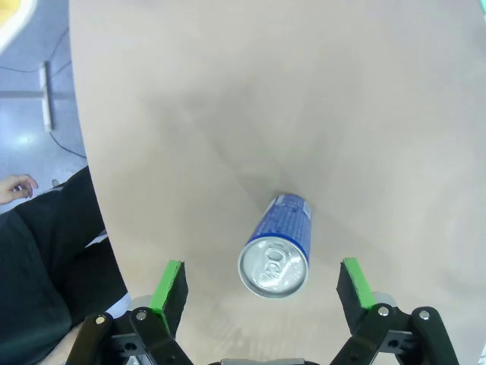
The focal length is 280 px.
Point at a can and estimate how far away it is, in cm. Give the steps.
Pixel: (274, 256)
Edge pixels: (254, 231), (308, 263)
Apparent size = √((308 - 254)² + (263 - 231)²) = 63 px
Physical size ≈ 4.7 cm
Depth = focal length × physical size / apparent size = 280 × 4.7 / 63 = 20.9 cm
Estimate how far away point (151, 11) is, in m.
0.304
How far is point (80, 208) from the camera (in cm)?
64.8
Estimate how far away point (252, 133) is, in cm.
30.5
